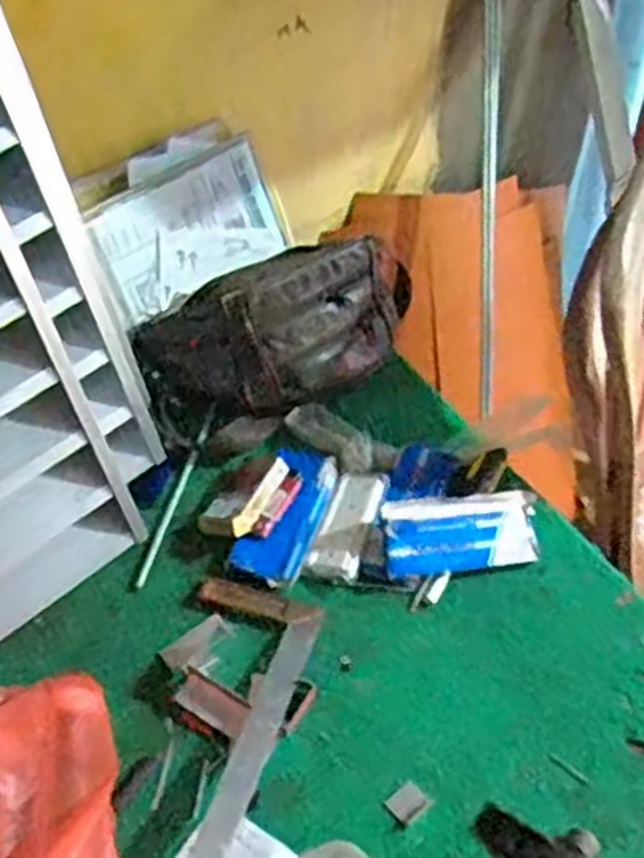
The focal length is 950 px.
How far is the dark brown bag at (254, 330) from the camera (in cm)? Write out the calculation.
Edges: (145, 386), (411, 284)
Actual size ≈ 28.7 cm
Size in pixels = √((411 - 145)² + (386 - 284)²) = 285 px
Distance from the camera = focal length · actual size / size in pixels = 950 · 28.7 / 285 = 95.7 cm
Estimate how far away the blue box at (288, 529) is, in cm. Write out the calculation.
Edges: (317, 453), (256, 580)
Actual size ≈ 13.3 cm
Size in pixels = √((317 - 256)² + (580 - 453)²) = 141 px
Distance from the camera = focal length · actual size / size in pixels = 950 · 13.3 / 141 = 89.6 cm
